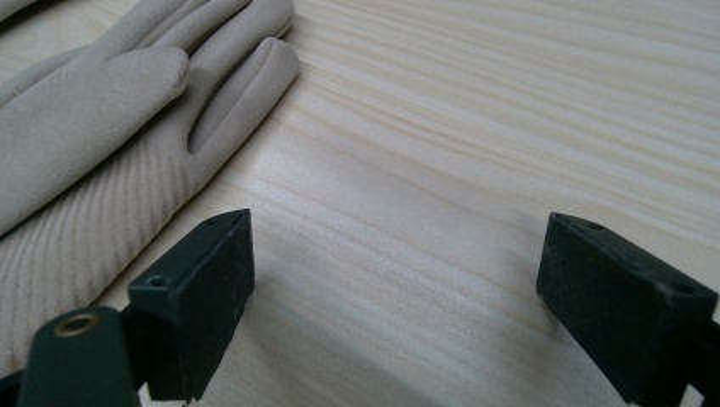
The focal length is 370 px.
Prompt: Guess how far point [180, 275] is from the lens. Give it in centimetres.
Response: About 6.1 centimetres.

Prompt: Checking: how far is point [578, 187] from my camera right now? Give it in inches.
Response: Its depth is about 4.7 inches.

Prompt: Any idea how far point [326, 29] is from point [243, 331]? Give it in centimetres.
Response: Close to 12.5 centimetres.

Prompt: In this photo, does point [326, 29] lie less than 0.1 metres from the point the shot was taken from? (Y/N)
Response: N

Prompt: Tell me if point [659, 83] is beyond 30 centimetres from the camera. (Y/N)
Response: N

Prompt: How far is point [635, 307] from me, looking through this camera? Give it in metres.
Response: The camera is 0.060 metres from point [635, 307].

